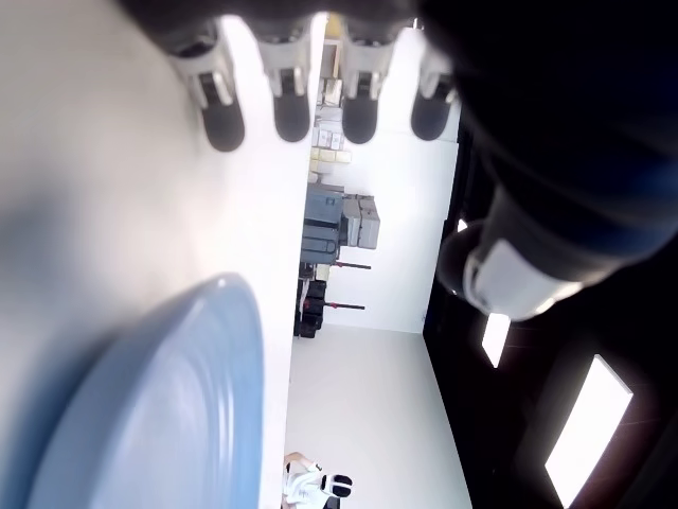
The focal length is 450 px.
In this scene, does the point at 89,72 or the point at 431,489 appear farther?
the point at 431,489

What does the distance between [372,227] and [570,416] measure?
2.141 m

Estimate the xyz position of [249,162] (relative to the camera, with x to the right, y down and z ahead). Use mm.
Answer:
(-43, -46, 214)

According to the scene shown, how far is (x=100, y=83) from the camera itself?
0.067 meters

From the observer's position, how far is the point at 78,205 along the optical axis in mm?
70

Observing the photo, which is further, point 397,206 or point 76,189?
point 397,206

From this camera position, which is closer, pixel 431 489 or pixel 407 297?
pixel 431 489

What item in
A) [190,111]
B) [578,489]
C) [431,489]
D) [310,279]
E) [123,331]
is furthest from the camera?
[310,279]

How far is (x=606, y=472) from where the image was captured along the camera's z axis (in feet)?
7.178

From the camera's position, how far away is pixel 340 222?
139.70 inches

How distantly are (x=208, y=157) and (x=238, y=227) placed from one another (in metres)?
0.073

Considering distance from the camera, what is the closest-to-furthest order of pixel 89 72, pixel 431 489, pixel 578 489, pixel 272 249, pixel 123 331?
pixel 89 72
pixel 123 331
pixel 272 249
pixel 578 489
pixel 431 489

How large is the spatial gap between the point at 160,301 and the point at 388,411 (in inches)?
133.77

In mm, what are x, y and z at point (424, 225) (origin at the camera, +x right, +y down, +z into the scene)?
(826, -295, 4157)

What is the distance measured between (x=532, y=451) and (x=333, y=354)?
1880 millimetres

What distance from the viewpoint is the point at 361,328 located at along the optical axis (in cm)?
432.5

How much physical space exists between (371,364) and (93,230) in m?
3.812

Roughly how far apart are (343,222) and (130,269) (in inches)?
138.38

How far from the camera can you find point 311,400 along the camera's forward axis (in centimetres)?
323.5

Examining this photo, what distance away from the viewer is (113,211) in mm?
84

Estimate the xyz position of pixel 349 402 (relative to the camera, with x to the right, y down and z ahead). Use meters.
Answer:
(0.094, 1.120, 3.287)

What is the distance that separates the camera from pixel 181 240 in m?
0.132

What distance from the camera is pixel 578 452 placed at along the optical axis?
86.79 inches
